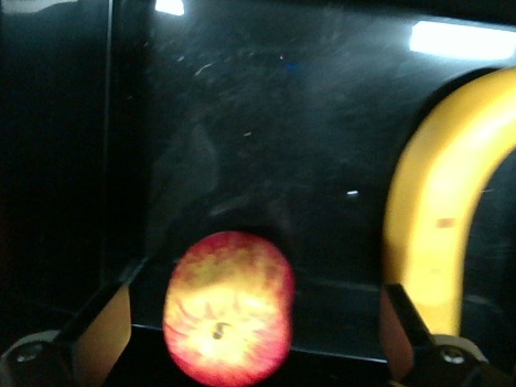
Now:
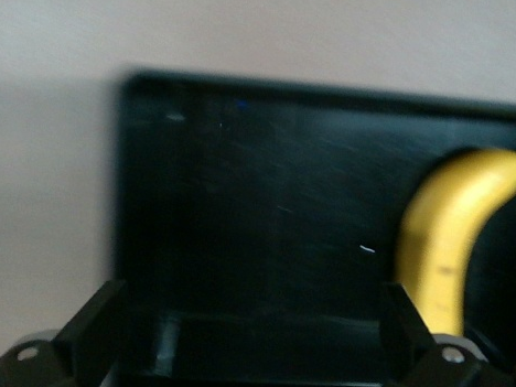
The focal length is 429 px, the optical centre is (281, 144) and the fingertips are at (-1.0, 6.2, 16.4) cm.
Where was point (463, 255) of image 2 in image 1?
[468, 204]
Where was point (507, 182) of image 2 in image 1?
out of view
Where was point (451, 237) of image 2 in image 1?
[454, 180]
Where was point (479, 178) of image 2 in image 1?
[500, 101]
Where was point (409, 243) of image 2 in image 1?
[402, 186]
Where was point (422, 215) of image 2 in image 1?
[420, 150]
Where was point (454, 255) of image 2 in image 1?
[456, 203]
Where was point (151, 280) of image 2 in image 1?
[93, 210]
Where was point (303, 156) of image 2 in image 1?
[274, 68]
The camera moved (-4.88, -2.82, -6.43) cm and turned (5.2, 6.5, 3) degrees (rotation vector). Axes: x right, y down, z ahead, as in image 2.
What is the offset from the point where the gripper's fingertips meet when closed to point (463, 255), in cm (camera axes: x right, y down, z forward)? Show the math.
Match in image 1: (468, 204)
Lens distortion: small
Without the rotation = (468, 204) rotated by (-5.2, -6.5, -3) degrees = (419, 232)
Disparity in x = 419 - 463 = -44 px
Pixels from centre = 419 - 281 = 138 px
Depth = (focal length * move right - pixels from centre * move ahead) / disparity = (429 * (-4.88) - 138 * (-6.43)) / (-44) = (-2093.52 - (-887.34)) / (-44) = -1206.18 / (-44) = 27.4 cm
Right of the camera = (x - centre x) * depth / focal length = (463 - 281) * 27.4 / 429 = 11.6 cm
Down from the camera = (y - centre y) * depth / focal length = (255 - 144) * 27.4 / 429 = 7.1 cm
From the fingertips = (right, down, depth) - fingertips = (11.6, 7.1, 27.4) - (-1.0, 6.2, 16.4) = (12.6, 0.9, 11.0) cm
Between the fingers? no
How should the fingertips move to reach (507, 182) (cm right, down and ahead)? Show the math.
Match in image 1: out of view, so can't triangulate
Estimated depth ≈ 28.1 cm
Right of the camera ≈ 15.0 cm
Down from the camera ≈ 2.5 cm
From the fingertips = (right, down, depth) - fingertips = (15.0, 2.5, 28.1) - (-1.0, 6.2, 16.4) = (16.0, -3.7, 11.7) cm
Between the fingers? no
